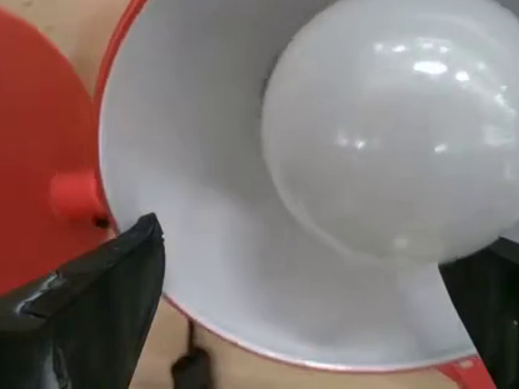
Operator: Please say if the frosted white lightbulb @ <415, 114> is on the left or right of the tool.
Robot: Right.
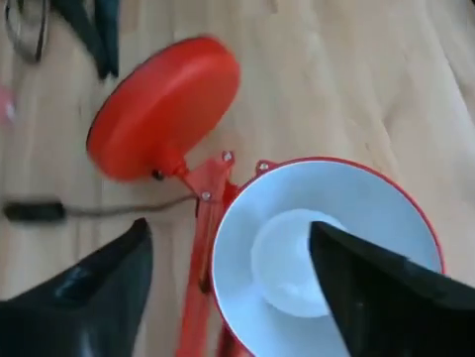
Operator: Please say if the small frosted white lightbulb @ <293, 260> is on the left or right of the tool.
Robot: Right.
